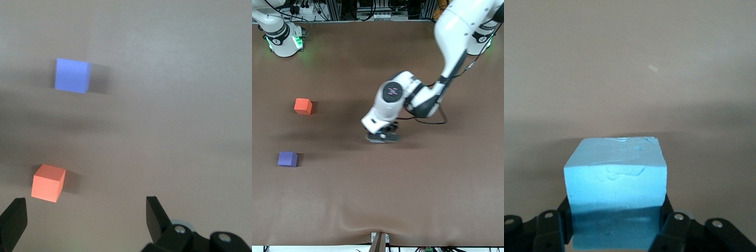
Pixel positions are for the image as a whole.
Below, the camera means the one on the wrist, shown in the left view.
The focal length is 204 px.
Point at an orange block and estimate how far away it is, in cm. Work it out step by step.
Pixel: (48, 182)
Endpoints: (44, 199), (51, 166)
Size in pixels = sqrt((51 - 44)^2 + (199 - 166)^2) = 34 px
Actual size: about 8.3 cm
Distance from the camera = focal length * actual size / size in pixels = 204 * 8.3 / 34 = 49.8 cm
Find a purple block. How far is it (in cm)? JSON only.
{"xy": [72, 74], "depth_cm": 39.4}
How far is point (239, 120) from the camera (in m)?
0.448
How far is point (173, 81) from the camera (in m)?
0.436
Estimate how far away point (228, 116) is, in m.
0.447
